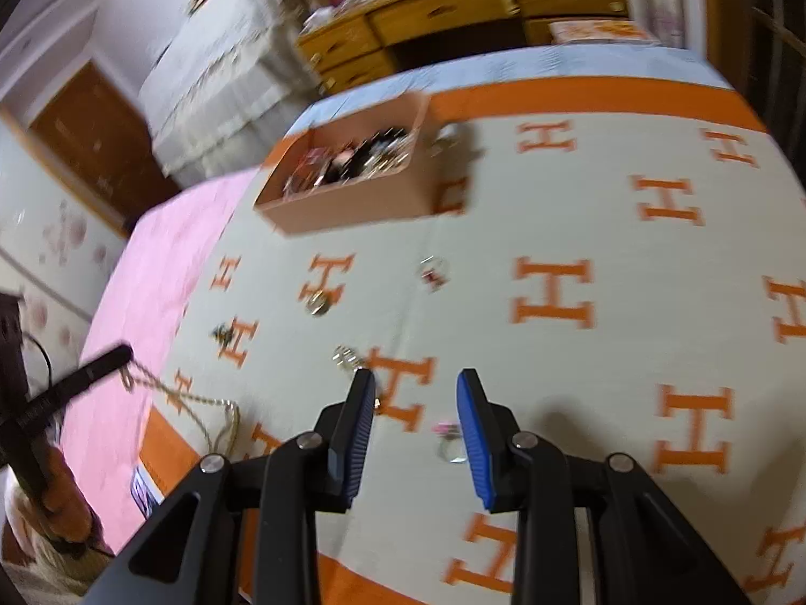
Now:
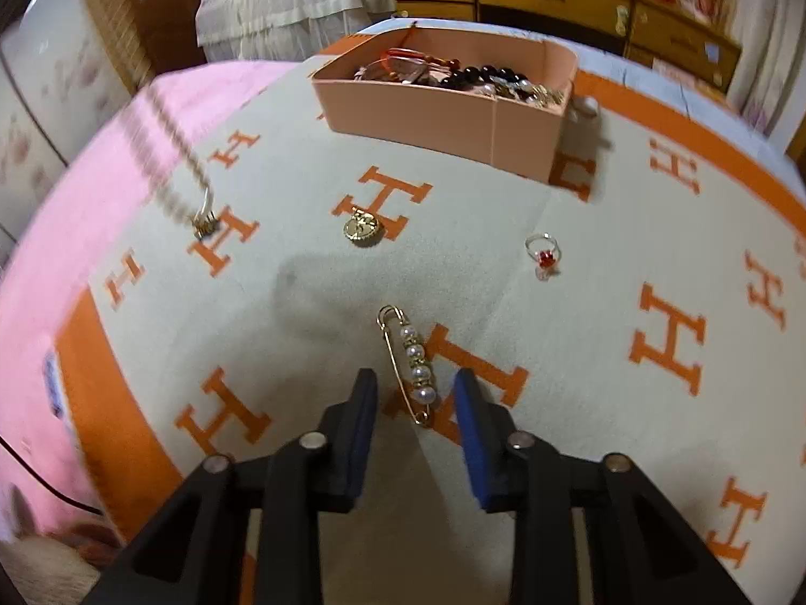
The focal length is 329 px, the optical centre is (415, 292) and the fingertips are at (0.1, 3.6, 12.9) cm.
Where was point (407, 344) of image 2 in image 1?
[357, 367]
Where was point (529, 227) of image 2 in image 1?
[421, 256]
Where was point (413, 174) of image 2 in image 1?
[341, 251]
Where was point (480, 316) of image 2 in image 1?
[396, 333]
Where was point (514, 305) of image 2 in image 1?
[417, 316]
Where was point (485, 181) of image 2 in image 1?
[386, 236]
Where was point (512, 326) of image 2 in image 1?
[418, 331]
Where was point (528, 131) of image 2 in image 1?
[397, 189]
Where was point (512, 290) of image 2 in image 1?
[414, 307]
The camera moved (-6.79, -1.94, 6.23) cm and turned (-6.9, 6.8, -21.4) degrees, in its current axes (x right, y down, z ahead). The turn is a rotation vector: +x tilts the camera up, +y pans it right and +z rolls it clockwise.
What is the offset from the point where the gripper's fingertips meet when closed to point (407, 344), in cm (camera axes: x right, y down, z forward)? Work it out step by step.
In image 1: (357, 367)
Lens distortion: small
Without the rotation = (357, 367) rotated by (6.9, -6.8, 21.4) degrees = (301, 295)
Disparity in x = 301 − 407 = -106 px
Pixels from centre = 301 − 415 = -114 px
Depth = (focal length × move right − pixels from centre × move ahead) ÷ disparity = (329 × (-6.79) − (-114) × 6.23) ÷ (-106) = (-2233.91 − (-710.22)) ÷ (-106) = -1523.69 ÷ (-106) = 14.4 cm
Right of the camera = (x − centre x) × depth ÷ focal length = (407 − 415) × 14.4 ÷ 329 = -0.4 cm
Down from the camera = (y − centre y) × depth ÷ focal length = (344 − 292) × 14.4 ÷ 329 = 2.3 cm
Offset = (right, down, depth) − fingertips = (-0.4, 2.3, 14.4) − (0.1, 3.6, 12.9) = (-0.5, -1.3, 1.5) cm
Between the fingers? no
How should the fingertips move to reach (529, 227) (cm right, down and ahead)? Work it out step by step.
In image 1: (421, 256)
Lens distortion: small
Without the rotation = (421, 256) rotated by (6.9, -6.8, 21.4) degrees = (403, 213)
Disparity in x = 403 − 529 = -126 px
Pixels from centre = 403 − 415 = -12 px
Depth = (focal length × move right − pixels from centre × move ahead) ÷ disparity = (329 × (-6.79) − (-12) × 6.23) ÷ (-126) = (-2233.91 − (-74.76)) ÷ (-126) = -2159.15 ÷ (-126) = 17.1 cm
Right of the camera ≈ 6.3 cm
Down from the camera ≈ -3.6 cm
Offset = (right, down, depth) − fingertips = (6.3, -3.6, 17.1) − (0.1, 3.6, 12.9) = (6.2, -7.2, 4.2) cm
Between the fingers? no
